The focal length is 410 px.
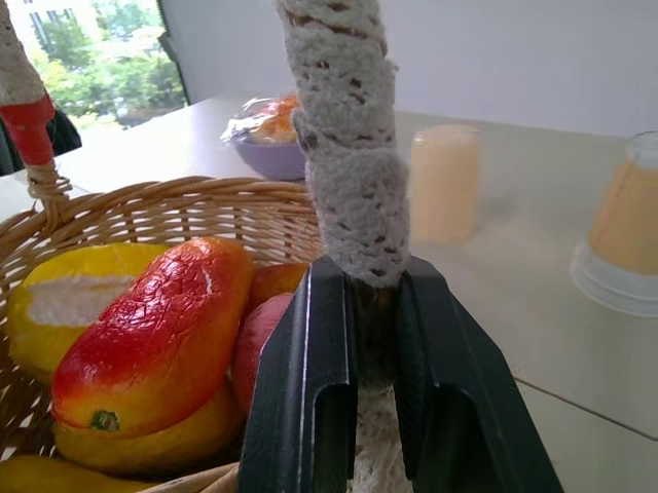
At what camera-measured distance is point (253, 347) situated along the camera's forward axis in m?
0.169

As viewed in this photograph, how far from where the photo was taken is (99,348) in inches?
5.63

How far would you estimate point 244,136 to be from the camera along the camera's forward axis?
0.443 metres

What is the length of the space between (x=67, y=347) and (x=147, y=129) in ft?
2.159

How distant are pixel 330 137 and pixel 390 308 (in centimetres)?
3.3

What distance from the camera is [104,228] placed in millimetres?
227

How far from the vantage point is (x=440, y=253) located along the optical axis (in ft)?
1.106

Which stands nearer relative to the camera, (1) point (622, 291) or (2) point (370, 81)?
(2) point (370, 81)

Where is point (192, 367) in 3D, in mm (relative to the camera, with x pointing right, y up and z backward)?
(-49, -45, -150)

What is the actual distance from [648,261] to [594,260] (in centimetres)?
2.9

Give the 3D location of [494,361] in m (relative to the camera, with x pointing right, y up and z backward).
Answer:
(0.026, -0.018, -0.063)

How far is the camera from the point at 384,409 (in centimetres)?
8.7

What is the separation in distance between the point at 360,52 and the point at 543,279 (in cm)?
28.8

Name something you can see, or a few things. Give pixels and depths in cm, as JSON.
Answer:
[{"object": "white-wrapped handle", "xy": [351, 196], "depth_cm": 6.9}, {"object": "yellow banana", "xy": [61, 308], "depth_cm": 18.8}]

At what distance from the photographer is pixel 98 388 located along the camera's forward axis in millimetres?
135

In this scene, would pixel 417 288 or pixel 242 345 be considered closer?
pixel 417 288

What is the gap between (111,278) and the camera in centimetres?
19.9

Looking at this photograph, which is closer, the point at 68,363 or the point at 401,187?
the point at 401,187
